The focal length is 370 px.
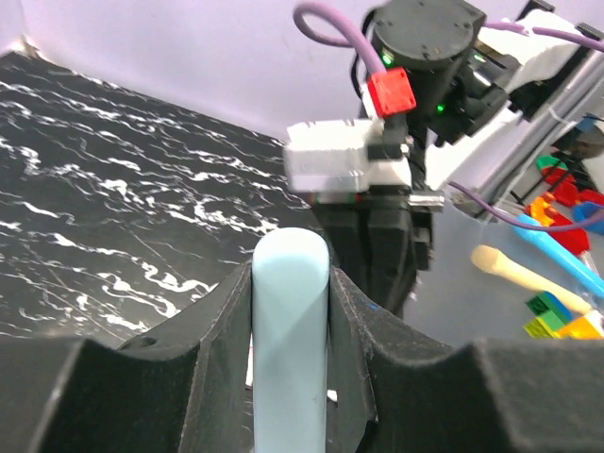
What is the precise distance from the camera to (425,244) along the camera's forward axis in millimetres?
253

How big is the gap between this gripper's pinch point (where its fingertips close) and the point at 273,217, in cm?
49.2

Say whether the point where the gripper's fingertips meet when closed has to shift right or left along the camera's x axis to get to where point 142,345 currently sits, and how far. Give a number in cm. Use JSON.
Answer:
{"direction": "left", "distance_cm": 2.8}

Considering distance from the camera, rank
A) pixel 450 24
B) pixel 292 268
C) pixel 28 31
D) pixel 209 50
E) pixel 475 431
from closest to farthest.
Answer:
1. pixel 475 431
2. pixel 292 268
3. pixel 450 24
4. pixel 209 50
5. pixel 28 31

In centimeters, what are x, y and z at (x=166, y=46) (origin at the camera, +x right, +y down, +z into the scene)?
(-25.2, -35.9, 71.9)

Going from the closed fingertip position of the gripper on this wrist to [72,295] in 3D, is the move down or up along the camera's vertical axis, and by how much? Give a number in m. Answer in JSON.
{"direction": "down", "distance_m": 0.066}

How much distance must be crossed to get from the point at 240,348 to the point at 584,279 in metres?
0.868

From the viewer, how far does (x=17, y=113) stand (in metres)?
0.637

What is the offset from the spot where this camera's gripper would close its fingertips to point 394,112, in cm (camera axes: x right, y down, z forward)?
(4.8, -7.2, 1.9)

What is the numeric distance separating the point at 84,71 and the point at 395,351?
908mm

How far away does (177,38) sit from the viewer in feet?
2.308

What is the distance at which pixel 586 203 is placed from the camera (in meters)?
2.362

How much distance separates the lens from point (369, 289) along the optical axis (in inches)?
9.82

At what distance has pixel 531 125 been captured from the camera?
67.5 cm

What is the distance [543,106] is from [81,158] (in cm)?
68.9

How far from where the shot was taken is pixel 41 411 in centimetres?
3.0

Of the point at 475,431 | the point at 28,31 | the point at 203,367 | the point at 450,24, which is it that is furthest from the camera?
the point at 28,31

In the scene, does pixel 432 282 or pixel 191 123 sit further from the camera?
pixel 191 123

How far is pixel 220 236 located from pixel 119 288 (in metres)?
0.165

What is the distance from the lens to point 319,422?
0.492 feet

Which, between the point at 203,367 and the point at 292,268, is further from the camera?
the point at 292,268

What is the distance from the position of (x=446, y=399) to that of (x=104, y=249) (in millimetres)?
553

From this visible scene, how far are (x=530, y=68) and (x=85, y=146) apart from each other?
65.2cm

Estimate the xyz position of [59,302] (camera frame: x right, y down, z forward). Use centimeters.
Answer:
(-29.2, 9.1, 45.5)

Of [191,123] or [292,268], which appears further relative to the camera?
[191,123]

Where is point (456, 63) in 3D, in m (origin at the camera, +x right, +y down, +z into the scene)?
(0.092, -0.095, 0.210)

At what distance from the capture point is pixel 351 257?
0.785 ft
